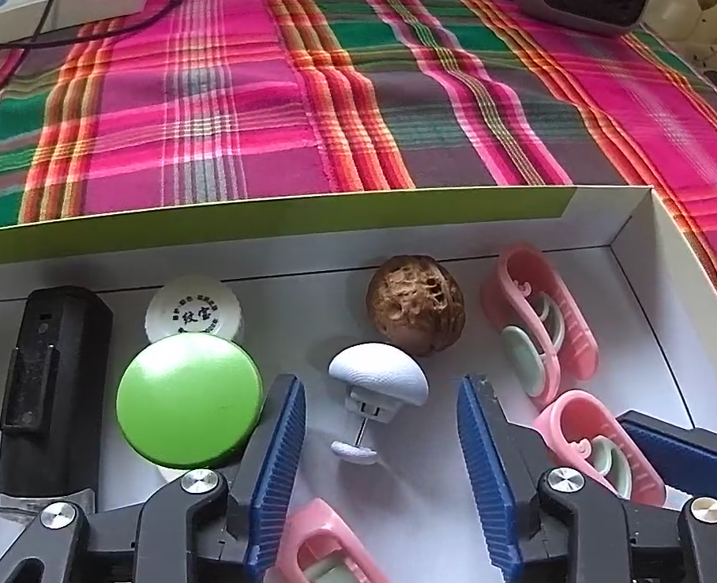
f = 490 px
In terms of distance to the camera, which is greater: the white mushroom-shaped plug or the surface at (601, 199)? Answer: It would be the surface at (601, 199).
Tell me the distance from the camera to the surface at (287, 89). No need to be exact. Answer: It's about 21 cm away.
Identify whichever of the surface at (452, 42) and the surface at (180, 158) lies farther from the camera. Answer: The surface at (452, 42) sits farther back.
